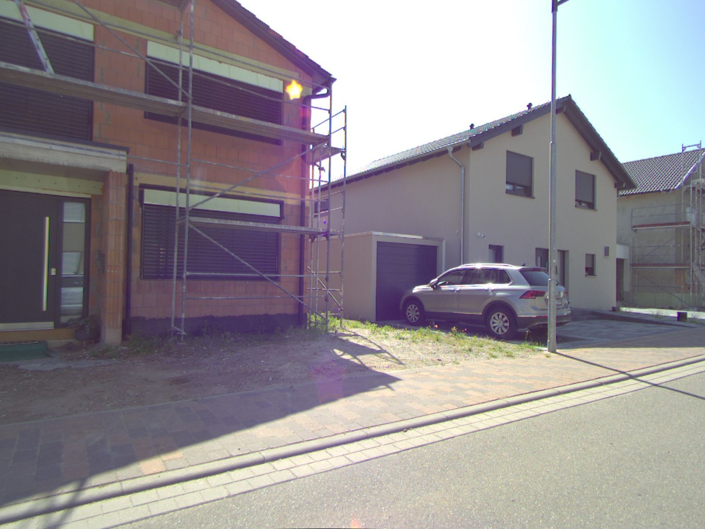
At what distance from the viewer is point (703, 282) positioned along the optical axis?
26.3 meters

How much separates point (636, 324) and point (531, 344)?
621 centimetres

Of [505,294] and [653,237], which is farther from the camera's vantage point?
[653,237]

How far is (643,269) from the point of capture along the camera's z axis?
24364 mm

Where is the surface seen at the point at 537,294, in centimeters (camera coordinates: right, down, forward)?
(423, 63, 953)

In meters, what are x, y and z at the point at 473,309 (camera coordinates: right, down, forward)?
(3.01, 0.99, 10.07)

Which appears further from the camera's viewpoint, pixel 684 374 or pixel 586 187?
pixel 586 187

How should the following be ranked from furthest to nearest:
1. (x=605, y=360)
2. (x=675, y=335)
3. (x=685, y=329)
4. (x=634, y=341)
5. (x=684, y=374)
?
(x=685, y=329)
(x=675, y=335)
(x=634, y=341)
(x=605, y=360)
(x=684, y=374)

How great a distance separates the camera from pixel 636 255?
80.8 feet

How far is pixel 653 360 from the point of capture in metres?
7.51

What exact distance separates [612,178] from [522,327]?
11777 mm

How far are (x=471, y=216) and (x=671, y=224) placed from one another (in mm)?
16624

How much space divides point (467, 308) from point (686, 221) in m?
18.7

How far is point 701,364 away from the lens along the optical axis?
287 inches

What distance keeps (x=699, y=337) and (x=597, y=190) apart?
9692 mm

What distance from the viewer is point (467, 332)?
10.2 meters

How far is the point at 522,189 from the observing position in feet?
51.9

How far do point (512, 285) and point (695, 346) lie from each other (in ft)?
11.8

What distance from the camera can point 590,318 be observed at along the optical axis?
13872mm

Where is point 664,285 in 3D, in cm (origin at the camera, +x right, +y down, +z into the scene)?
(1709, 110, 2359)

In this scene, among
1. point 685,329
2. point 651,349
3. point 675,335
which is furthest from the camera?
point 685,329

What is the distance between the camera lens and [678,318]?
13760mm
